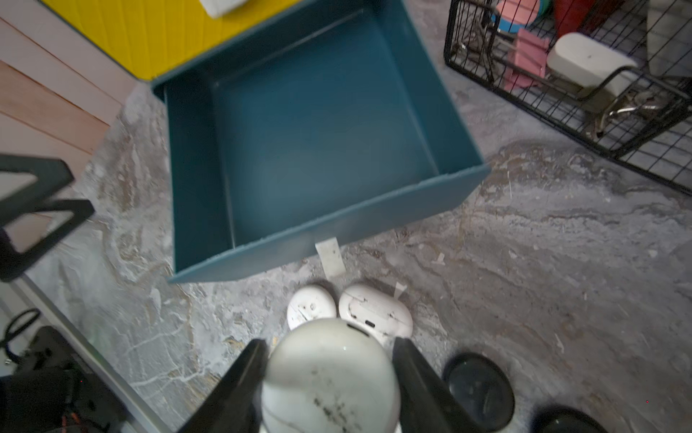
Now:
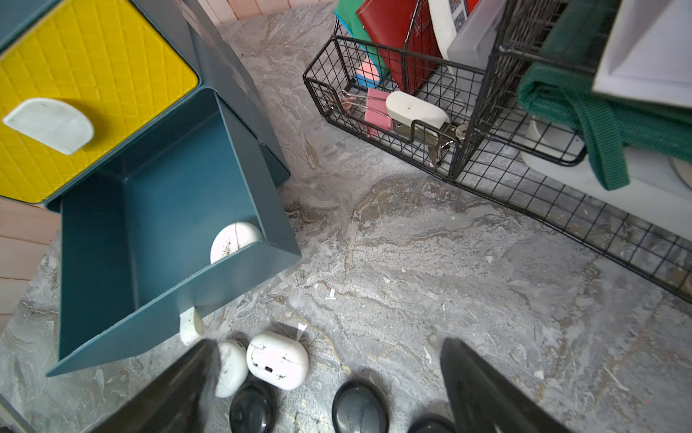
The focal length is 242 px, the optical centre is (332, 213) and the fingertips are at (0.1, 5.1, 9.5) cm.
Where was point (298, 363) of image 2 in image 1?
[406, 324]
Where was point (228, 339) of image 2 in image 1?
[311, 284]
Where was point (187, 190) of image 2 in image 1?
[296, 109]
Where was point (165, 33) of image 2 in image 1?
out of view
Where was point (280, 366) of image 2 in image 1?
[385, 323]
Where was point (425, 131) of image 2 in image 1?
[601, 89]
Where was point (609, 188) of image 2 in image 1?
out of view
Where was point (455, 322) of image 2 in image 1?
[599, 315]
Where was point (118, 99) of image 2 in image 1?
out of view
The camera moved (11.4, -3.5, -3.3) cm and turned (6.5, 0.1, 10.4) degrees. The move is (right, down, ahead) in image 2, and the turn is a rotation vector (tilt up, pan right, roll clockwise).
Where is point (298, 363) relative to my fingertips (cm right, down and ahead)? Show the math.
Match in image 1: (406, 324)
Lens distortion: small
With the camera's turn undone = (406, 324) rotated by (-6.5, -0.1, -10.4) degrees = (432, 342)
Parallax in x = 432 - 298 = 134 px
Pixels from centre = 432 - 332 = 100 px
Depth = (focal length × move right - pixels from centre × move ahead) / parallax = (242 × 11.4 - 100 × (-3.3)) / 134 = (2758.8 - (-330)) / 134 = 3088.8 / 134 = 23.1 cm
Right of the camera ≈ -3.2 cm
Down from the camera ≈ 13.4 cm
From the fingertips = (right, down, depth) - fingertips = (-3.2, 13.4, 23.1) - (0.1, 5.1, 9.5) = (-3.3, 8.3, 13.6) cm
Between the fingers? no
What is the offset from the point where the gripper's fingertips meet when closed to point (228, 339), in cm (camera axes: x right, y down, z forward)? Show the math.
Match in image 1: (311, 284)
Lens distortion: small
With the camera's turn undone = (311, 284) rotated by (-6.5, -0.1, -10.4) degrees = (326, 318)
Parallax in x = 326 - 228 = 98 px
Pixels from centre = 326 - 332 = -6 px
Depth = (focal length × move right - pixels from centre × move ahead) / parallax = (242 × 11.4 - (-6) × (-3.3)) / 98 = (2758.8 - 19.8) / 98 = 2739 / 98 = 27.9 cm
Right of the camera ≈ -12.0 cm
Down from the camera ≈ 13.6 cm
From the fingertips = (right, down, depth) - fingertips = (-12.0, 13.6, 27.9) - (0.1, 5.1, 9.5) = (-12.1, 8.5, 18.4) cm
Between the fingers? no
